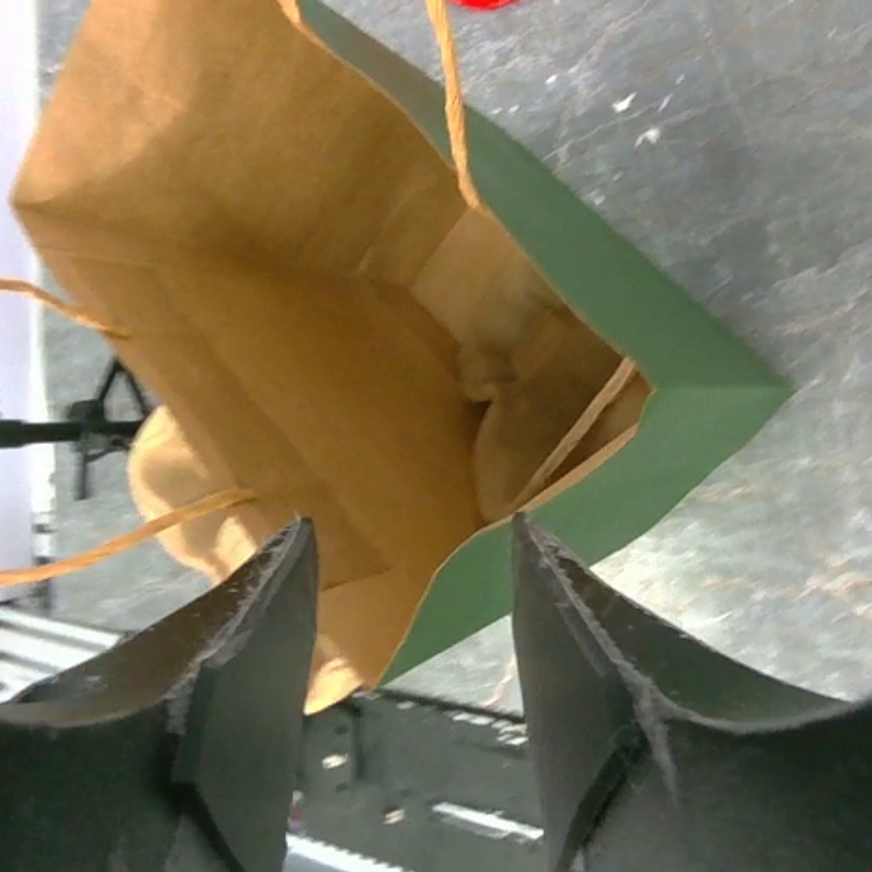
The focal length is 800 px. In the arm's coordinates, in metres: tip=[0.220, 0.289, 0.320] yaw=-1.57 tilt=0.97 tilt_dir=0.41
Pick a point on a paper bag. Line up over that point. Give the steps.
Paper bag: at (394, 344)
Spot straight below the gripper: (713, 466)
Error right in the picture ~ -0.145 m
Error up in the picture ~ 0.063 m
Picture right, in the arm's axes = (cos(yaw), sin(yaw)) = (cos(-1.57), sin(-1.57)) = (0.001, -1.000)
Picture up, in the arm's axes = (-sin(yaw), cos(yaw)) = (1.000, 0.001)
Move = error right * picture right + error up * picture up = -0.145 * (0.001, -1.000) + 0.063 * (1.000, 0.001) = (0.063, 0.145) m
New position = tip + move = (0.220, 0.289) + (0.063, 0.145) = (0.283, 0.434) m
Length of the move = sqrt(0.063**2 + 0.145**2) = 0.158 m
Lined up to begin with (within 0.02 m)? 0.158 >= 0.02, so no
